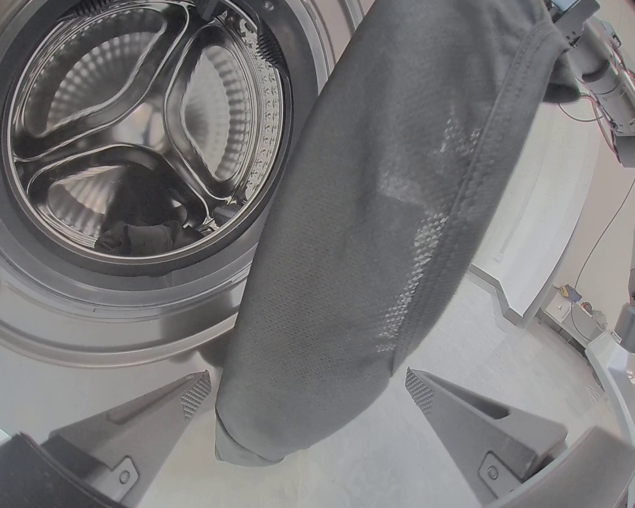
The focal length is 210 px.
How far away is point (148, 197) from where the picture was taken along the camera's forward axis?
33.5cm

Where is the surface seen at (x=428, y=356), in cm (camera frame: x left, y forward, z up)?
(-41.3, 66.4, -36.7)

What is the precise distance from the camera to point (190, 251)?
0.24 metres

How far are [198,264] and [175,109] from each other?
30.3 cm

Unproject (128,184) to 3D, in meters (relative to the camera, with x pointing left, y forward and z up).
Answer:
(0.351, 0.294, 0.138)

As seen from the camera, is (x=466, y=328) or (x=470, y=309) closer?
(x=466, y=328)

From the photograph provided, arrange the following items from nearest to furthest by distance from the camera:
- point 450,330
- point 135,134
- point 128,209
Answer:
point 135,134, point 128,209, point 450,330

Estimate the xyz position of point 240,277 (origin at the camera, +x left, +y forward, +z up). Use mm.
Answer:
(89, 230, -27)

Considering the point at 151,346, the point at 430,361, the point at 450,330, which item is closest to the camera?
the point at 151,346

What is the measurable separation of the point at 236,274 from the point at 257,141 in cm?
36.3

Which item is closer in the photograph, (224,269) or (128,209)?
(224,269)

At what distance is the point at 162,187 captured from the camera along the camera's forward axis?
349 millimetres

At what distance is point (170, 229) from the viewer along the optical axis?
297 millimetres

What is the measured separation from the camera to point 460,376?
599mm

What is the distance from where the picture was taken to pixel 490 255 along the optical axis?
1.97m

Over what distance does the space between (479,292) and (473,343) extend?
3.579ft

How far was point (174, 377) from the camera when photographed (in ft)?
0.69

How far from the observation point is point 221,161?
1.406ft

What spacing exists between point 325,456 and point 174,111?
2.304 ft

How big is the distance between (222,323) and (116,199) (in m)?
0.33

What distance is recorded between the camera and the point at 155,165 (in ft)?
1.03

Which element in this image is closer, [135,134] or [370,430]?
[135,134]

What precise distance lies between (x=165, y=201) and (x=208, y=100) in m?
0.23
